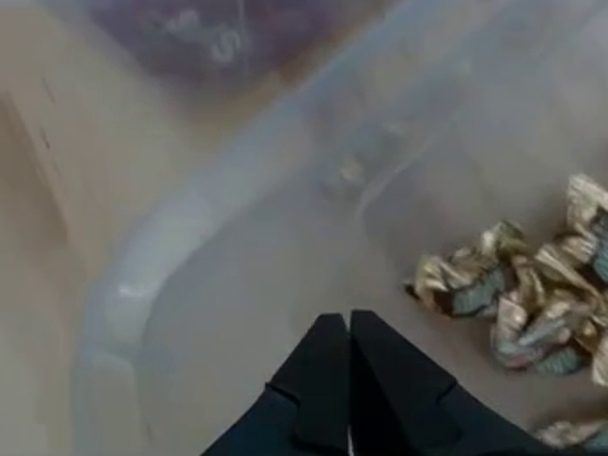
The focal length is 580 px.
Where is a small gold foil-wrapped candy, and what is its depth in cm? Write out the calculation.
Location: (458, 285)
Edge pixels: (422, 303), (529, 255)
Size in the image = sqrt((529 - 422)^2 + (303 - 255)^2) = 117 px
Real size ≈ 4.5 cm
Depth = focal length * real size / size in the image = 580 * 4.5 / 117 = 22.3 cm
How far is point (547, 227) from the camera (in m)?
0.23
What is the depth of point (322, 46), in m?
0.24
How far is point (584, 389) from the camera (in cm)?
21.9
